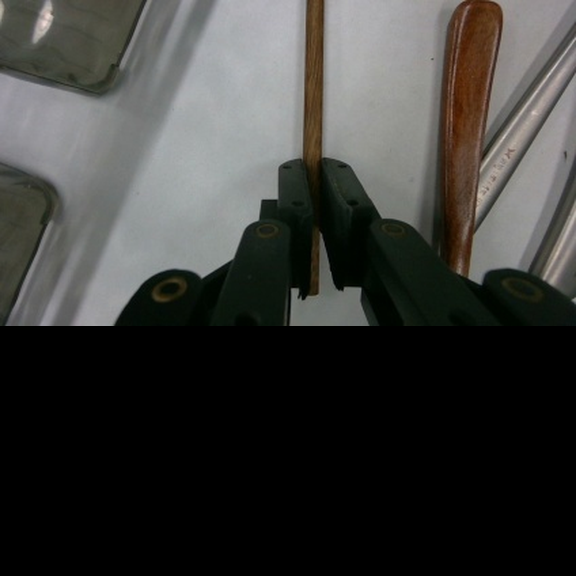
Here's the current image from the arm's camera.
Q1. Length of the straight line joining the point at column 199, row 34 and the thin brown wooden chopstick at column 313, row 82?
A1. Straight line: 1.8 inches.

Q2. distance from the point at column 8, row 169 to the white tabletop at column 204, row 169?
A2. My estimate is 2.8 inches.

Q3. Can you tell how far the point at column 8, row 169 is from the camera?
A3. That's 4.3 inches.

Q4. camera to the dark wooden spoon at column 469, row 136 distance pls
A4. About 4.0 inches.

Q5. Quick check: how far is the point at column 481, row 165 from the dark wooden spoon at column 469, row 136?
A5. It's about 0.5 inches.

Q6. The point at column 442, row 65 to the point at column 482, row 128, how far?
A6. roughly 1.0 inches

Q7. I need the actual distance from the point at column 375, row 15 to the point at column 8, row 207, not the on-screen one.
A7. Best guess: 5.5 inches.

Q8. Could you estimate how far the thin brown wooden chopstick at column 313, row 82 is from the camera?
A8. Approximately 4.2 inches.

